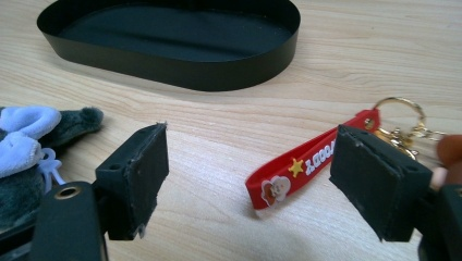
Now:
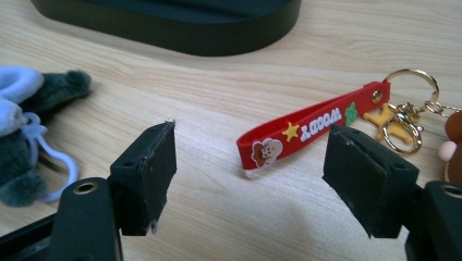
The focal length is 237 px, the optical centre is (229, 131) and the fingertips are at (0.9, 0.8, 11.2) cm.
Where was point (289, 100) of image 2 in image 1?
[290, 131]
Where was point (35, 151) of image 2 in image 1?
[49, 184]
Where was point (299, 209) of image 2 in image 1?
[303, 238]
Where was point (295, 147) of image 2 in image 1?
[302, 182]
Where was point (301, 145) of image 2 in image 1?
[307, 178]
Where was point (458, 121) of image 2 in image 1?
[449, 145]
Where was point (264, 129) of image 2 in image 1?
[271, 168]
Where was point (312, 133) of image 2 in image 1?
[315, 165]
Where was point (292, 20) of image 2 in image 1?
[289, 56]
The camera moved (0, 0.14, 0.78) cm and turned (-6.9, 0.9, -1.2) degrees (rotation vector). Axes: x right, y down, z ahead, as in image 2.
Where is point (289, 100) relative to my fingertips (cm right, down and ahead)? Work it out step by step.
In image 1: (290, 131)
Lens distortion: small
Without the rotation = (290, 131) rotated by (6.9, -0.9, 1.2) degrees = (287, 104)
Shift in y = 104 − 100 = 4 px, too small to triangulate
Estimated depth ≈ 16.2 cm
Right of the camera = (x − centre x) × depth / focal length = (289 − 229) × 16.2 / 237 = 4.1 cm
Down from the camera = (y − centre y) × depth / focal length = (100 − 131) × 16.2 / 237 = -2.1 cm
Offset = (right, down, depth) − fingertips = (4.1, -2.1, 16.2) − (0.9, 0.8, 11.2) = (3.2, -2.9, 5.0) cm
If I closed now, would that point be between the fingertips? no
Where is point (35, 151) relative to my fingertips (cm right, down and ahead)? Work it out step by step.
In image 1: (49, 184)
Lens distortion: small
Without the rotation = (49, 184) rotated by (6.9, -0.9, 1.2) degrees = (46, 151)
Shift in x = 46 − 35 = 11 px
Pixels from centre = 46 − 229 = -183 px
Depth = (focal length × move right − pixels from centre × move ahead) / shift = (237 × 0 − (-183) × 0.78) / 11 = (0 − (-142.74)) / 11 = 142.74 / 11 = 13.0 cm
Right of the camera ≈ -10.8 cm
Down from the camera ≈ 1.1 cm
Offset = (right, down, depth) − fingertips = (-10.8, 1.1, 13.0) − (0.9, 0.8, 11.2) = (-11.7, 0.3, 1.8) cm
If I closed now, would that point be between the fingertips? no
